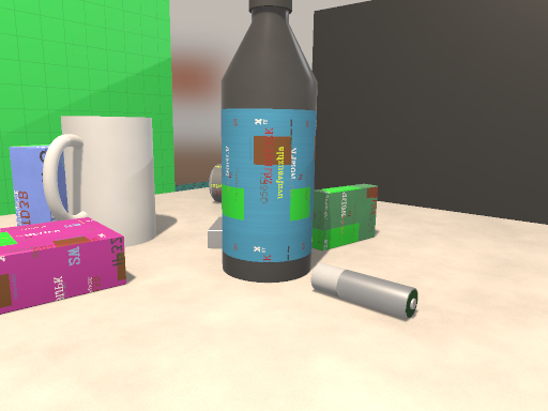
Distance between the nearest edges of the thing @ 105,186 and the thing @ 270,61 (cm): 9.3
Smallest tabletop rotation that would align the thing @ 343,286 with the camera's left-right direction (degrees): 41
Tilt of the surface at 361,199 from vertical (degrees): 0
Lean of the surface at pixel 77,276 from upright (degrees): 0
